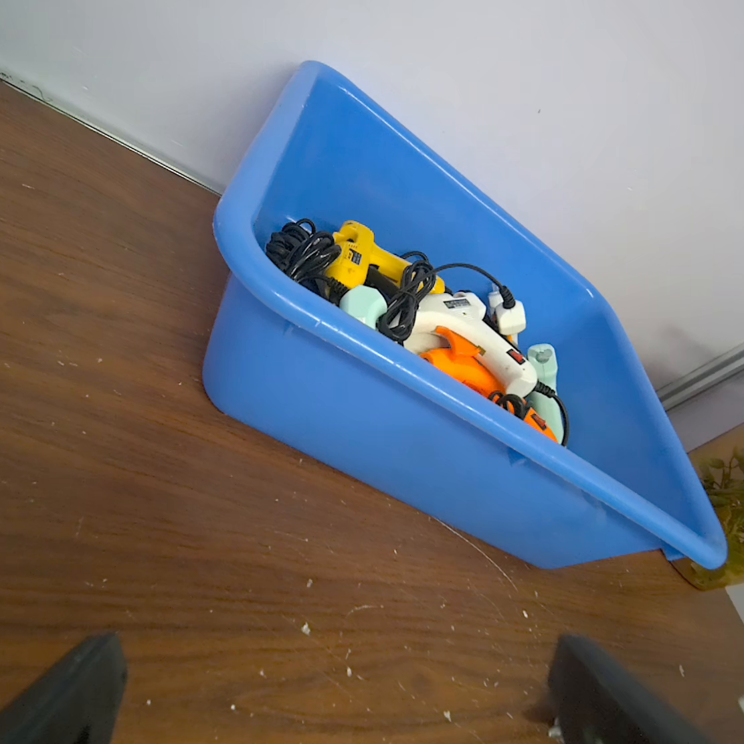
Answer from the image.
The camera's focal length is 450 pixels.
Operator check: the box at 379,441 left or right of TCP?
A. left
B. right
B.
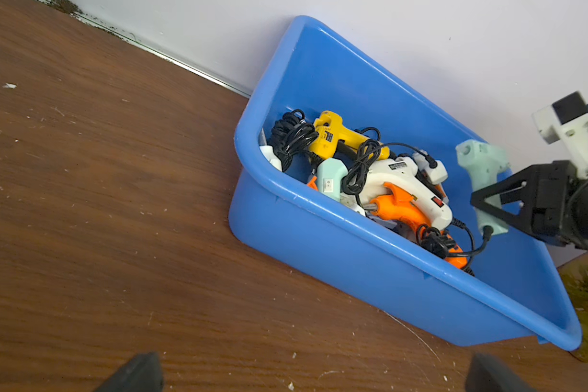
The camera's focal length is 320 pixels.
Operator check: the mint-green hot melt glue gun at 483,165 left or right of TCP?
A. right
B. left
A.
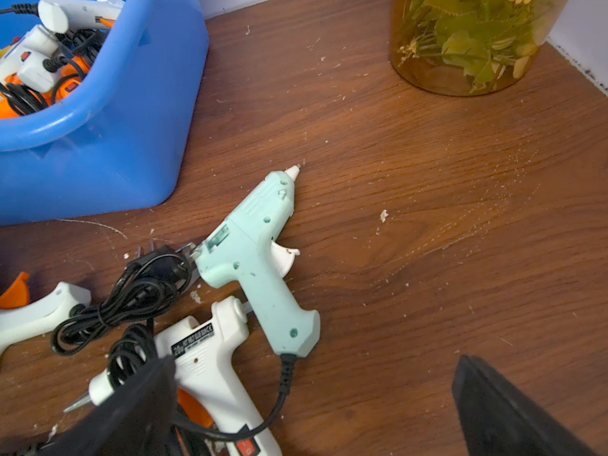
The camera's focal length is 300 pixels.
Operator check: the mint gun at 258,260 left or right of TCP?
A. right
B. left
B.
